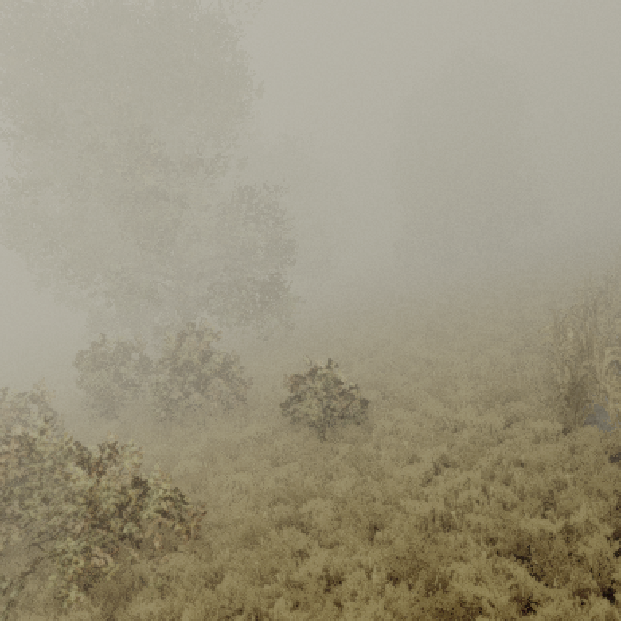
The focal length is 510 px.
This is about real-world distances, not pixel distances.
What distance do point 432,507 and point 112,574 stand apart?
5.46 meters

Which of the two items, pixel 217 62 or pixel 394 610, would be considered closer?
pixel 394 610

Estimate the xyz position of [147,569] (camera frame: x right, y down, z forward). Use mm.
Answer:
(-2701, 4293, 7960)

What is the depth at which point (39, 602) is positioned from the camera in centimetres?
784

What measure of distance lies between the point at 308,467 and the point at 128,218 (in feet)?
49.7

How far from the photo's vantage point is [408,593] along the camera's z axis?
250 inches

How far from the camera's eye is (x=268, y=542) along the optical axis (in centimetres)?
848

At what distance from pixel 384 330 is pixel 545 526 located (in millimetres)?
17003

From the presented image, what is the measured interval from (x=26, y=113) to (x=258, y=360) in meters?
13.2

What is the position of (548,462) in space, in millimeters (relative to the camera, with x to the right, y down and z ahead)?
(4252, 2743, 8812)

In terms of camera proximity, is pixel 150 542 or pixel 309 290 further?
pixel 309 290

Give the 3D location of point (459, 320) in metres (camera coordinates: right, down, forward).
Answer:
(6.80, 0.59, 23.37)

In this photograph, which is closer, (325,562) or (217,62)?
(325,562)

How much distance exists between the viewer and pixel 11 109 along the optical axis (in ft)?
68.5

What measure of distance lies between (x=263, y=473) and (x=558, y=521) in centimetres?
607

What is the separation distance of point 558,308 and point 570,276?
10.6 m

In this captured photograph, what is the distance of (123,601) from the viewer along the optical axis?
24.7ft

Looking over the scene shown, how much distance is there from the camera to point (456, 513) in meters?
8.49

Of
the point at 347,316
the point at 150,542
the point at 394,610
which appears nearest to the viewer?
the point at 394,610

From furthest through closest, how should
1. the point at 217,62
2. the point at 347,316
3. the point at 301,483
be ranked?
the point at 347,316
the point at 217,62
the point at 301,483

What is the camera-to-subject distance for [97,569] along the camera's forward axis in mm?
7888

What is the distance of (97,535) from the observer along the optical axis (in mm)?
7838
